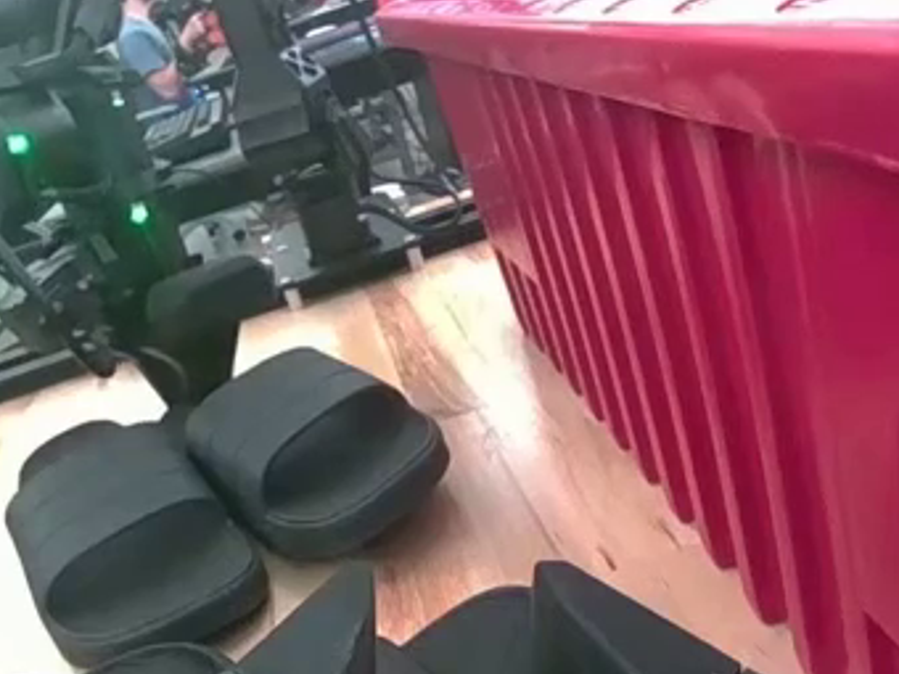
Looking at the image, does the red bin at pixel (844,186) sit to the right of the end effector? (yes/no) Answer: Yes.
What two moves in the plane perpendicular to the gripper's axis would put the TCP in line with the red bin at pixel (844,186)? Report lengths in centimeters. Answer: 6.6 centimeters to the right, 4.6 centimeters up.
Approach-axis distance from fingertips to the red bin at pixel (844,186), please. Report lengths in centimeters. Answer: Approx. 5.0 centimeters.
